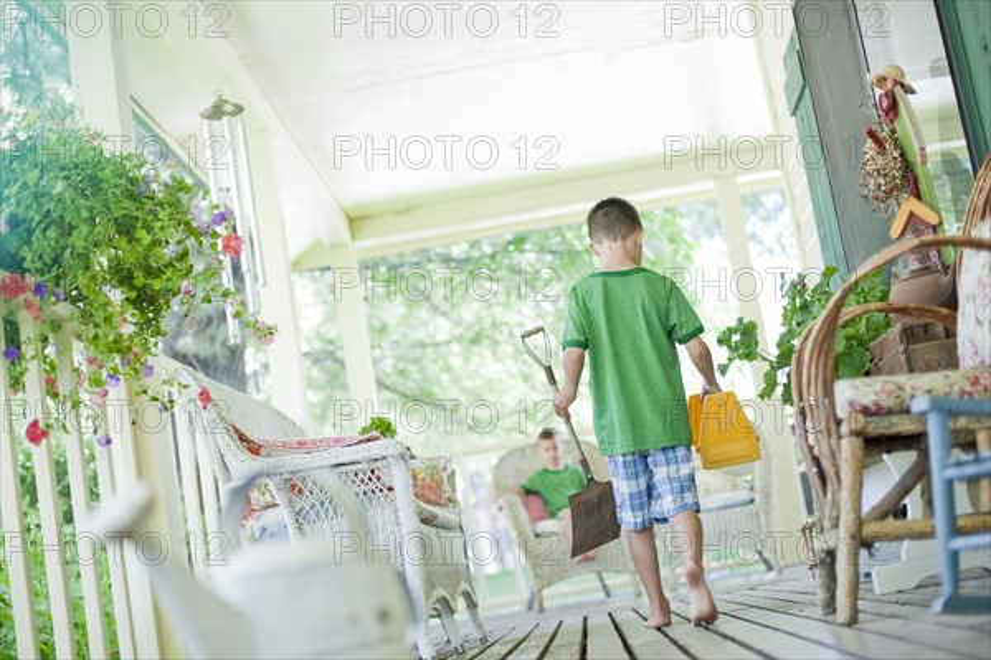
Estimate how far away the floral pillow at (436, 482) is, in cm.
394.9
